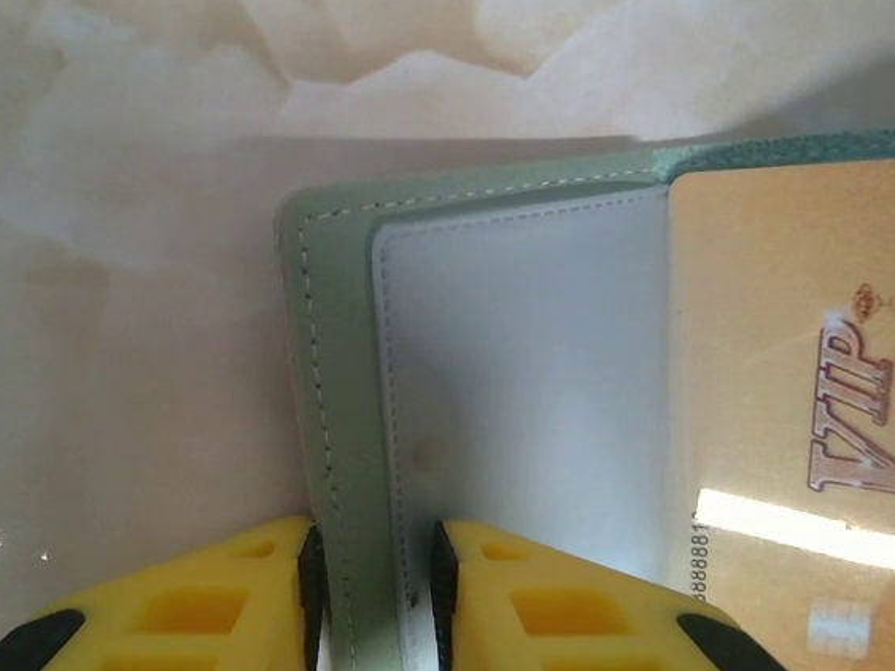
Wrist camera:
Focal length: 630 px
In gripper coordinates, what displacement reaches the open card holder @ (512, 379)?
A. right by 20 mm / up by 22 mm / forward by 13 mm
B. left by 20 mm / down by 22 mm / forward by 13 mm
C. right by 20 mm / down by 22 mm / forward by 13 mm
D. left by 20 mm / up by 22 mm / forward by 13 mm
A.
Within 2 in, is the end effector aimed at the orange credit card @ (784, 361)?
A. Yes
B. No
B.
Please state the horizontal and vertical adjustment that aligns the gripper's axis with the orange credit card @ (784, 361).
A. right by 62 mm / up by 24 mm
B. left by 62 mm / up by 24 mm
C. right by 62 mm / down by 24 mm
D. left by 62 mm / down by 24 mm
A.
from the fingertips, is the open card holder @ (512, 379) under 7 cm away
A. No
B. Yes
B.
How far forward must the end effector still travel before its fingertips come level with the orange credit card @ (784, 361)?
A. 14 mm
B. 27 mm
A.
